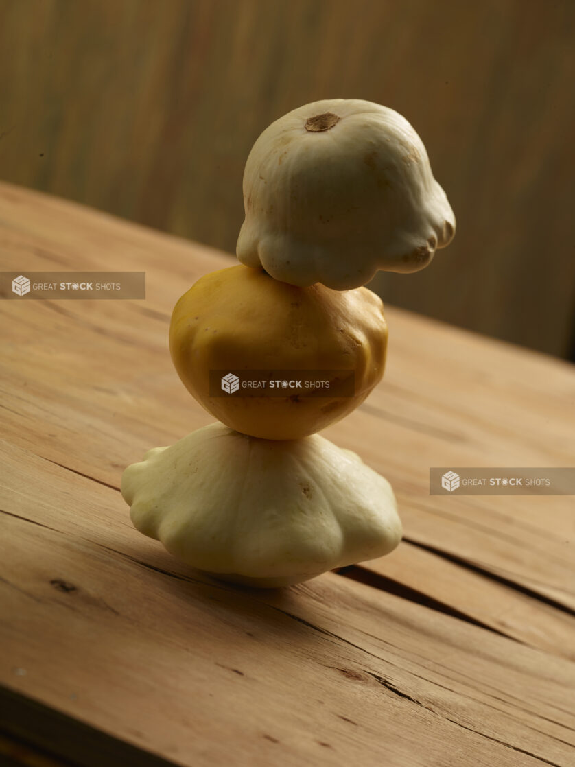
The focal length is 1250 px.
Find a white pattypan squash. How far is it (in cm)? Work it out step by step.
Pixel: (261, 505)
Edges: (121, 489), (399, 521)
Span in the image = √((399 - 121)² + (521 - 489)²) = 280 px
Actual span ≈ 9.4 cm
Depth = focal length · actual span / span in the image = 1250 · 9.4 / 280 = 42.0 cm
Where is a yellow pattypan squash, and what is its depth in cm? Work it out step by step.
Pixel: (276, 348)
Edges: (169, 338), (384, 359)
Span in the image = √((384 - 169)² + (359 - 338)²) = 216 px
Actual span ≈ 7.0 cm
Depth = focal length · actual span / span in the image = 1250 · 7.0 / 216 = 40.5 cm
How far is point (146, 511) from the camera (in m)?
0.42
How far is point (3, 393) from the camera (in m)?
0.51
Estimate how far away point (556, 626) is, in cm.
50.1
